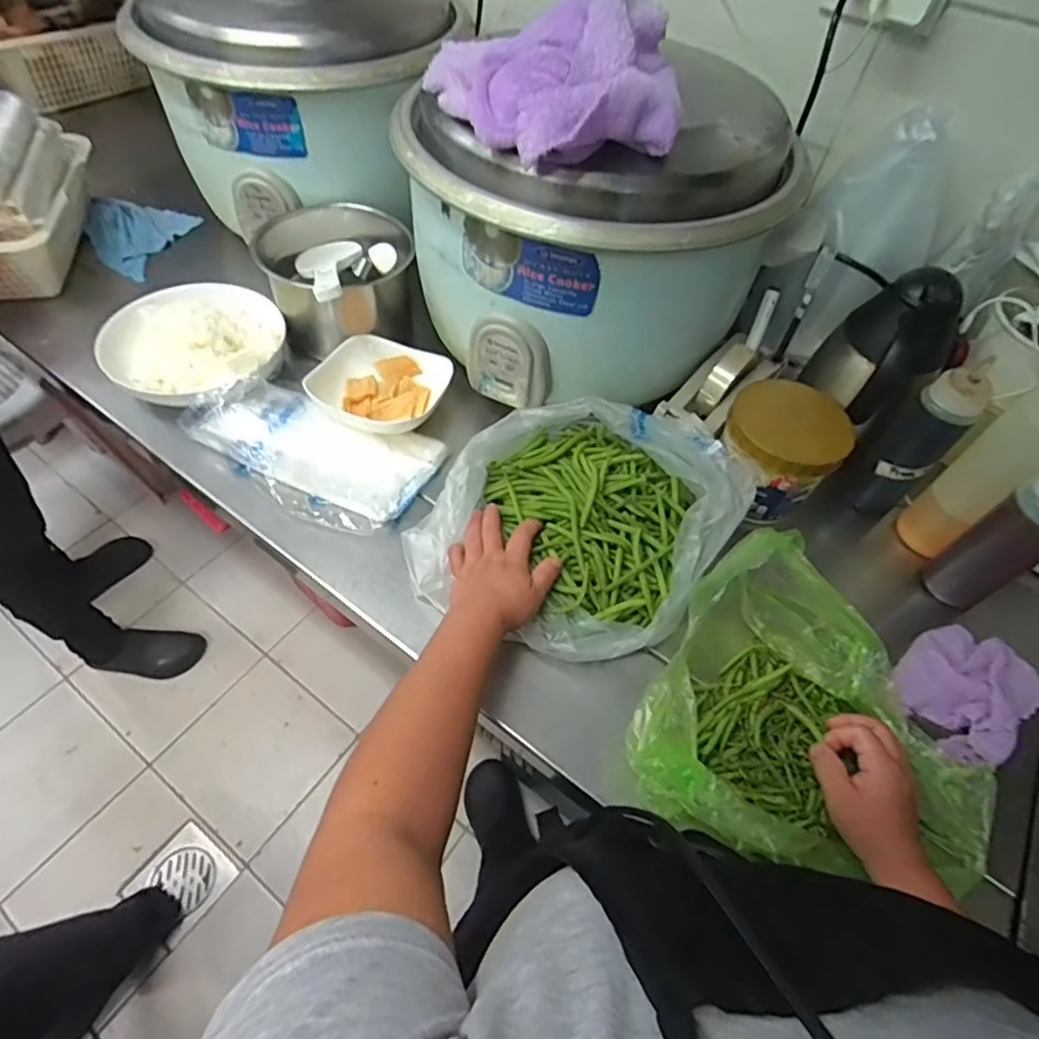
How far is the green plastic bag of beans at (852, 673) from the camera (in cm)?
46.3
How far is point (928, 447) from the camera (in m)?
0.585
